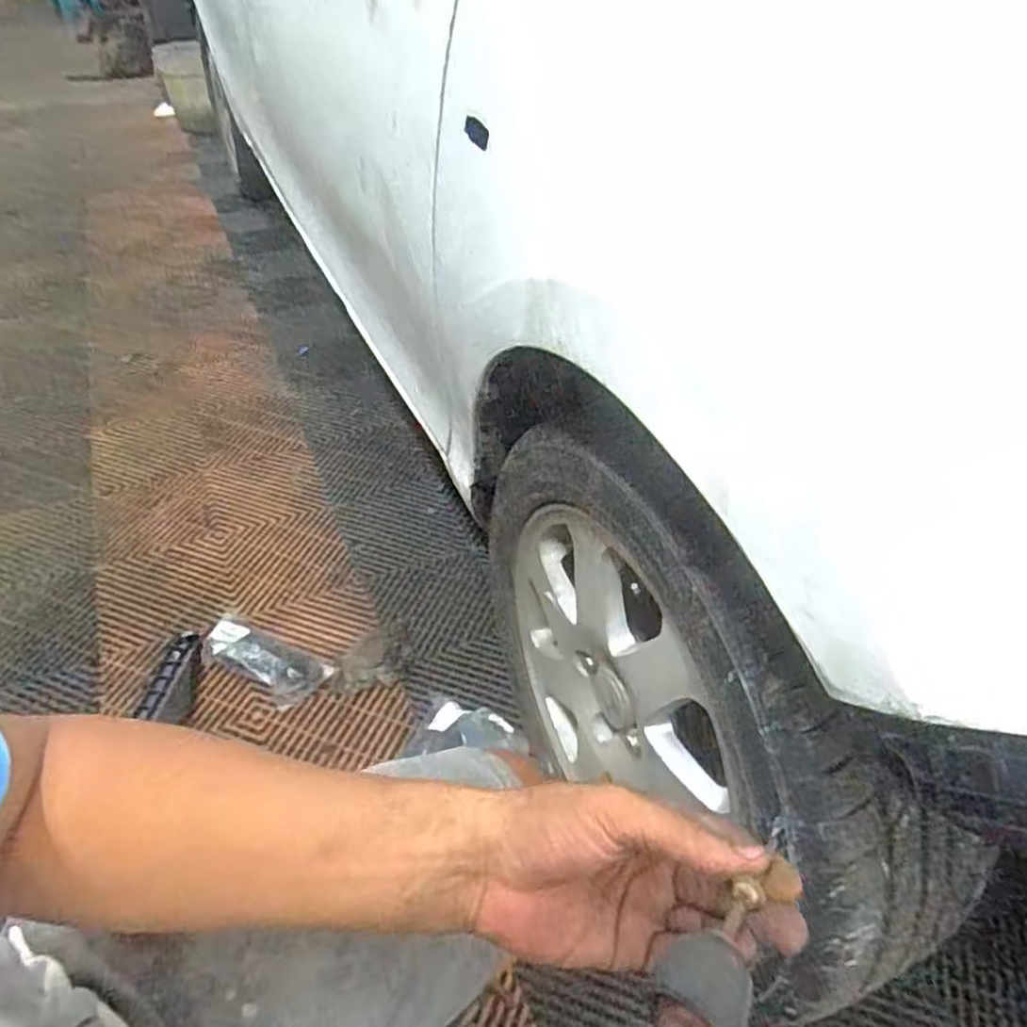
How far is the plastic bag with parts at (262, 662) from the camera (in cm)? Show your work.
Edges: (206, 636), (320, 688)
Actual size ≈ 18.7 cm
Size in the image = √((320 − 206)² + (688 − 636)²) = 125 px
Focal length ≈ 710 px
Depth = focal length × actual size / size in the image = 710 × 18.7 / 125 = 106.2 cm
